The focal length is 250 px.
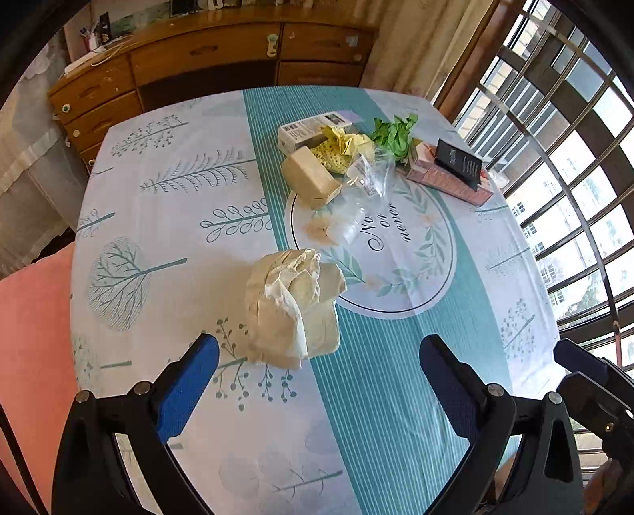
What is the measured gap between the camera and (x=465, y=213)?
295 millimetres

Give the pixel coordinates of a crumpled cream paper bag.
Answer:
[293,306]

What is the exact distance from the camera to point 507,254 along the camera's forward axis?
0.285 meters

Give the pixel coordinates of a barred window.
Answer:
[565,166]

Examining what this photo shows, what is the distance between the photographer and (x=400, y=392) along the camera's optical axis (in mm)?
186

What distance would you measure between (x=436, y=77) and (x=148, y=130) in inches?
28.36

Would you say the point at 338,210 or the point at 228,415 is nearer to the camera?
the point at 228,415

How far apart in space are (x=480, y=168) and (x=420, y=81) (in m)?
0.506

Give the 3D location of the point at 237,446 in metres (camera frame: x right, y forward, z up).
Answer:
(-0.063, 0.145, -0.149)

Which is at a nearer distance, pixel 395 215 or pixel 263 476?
pixel 263 476

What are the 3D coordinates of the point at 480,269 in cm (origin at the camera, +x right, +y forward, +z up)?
(20.6, 26.1, -1.3)

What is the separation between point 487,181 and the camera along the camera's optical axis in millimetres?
279

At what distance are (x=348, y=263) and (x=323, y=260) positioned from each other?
0.95 inches

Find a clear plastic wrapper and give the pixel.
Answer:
[365,186]

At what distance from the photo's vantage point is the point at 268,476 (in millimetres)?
137

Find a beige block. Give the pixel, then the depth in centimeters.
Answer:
(313, 180), 21.7 centimeters

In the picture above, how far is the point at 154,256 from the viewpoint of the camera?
0.646 ft

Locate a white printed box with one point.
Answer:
[313, 128]

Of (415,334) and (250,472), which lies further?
(415,334)

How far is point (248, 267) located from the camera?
0.210 meters

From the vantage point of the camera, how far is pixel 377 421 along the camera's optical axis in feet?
0.566

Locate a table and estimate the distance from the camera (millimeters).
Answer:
[165, 190], 228 millimeters

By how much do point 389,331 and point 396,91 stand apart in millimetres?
777
